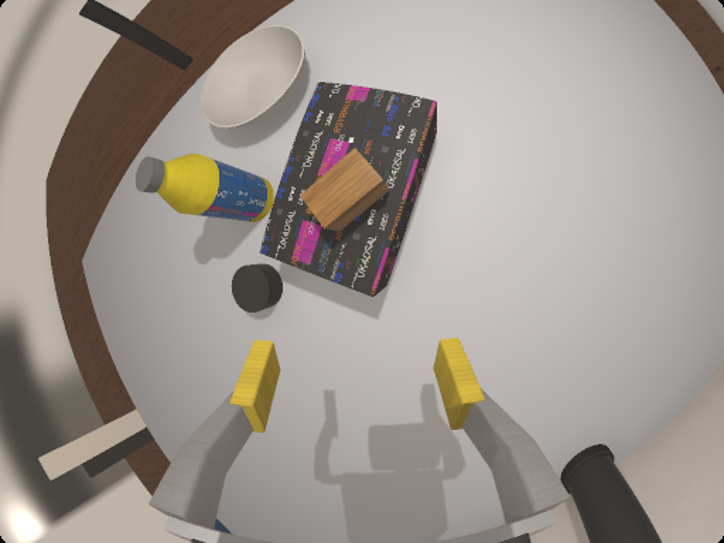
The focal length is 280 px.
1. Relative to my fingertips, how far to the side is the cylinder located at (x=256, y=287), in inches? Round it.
left 5 inches
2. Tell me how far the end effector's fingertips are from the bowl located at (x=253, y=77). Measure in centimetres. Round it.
41 centimetres
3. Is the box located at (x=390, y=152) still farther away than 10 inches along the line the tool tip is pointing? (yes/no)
no
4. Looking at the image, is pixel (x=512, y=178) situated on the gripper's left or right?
right
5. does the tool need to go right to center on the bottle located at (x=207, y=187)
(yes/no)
no
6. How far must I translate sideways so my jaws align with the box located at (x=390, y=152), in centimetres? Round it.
right 3 centimetres
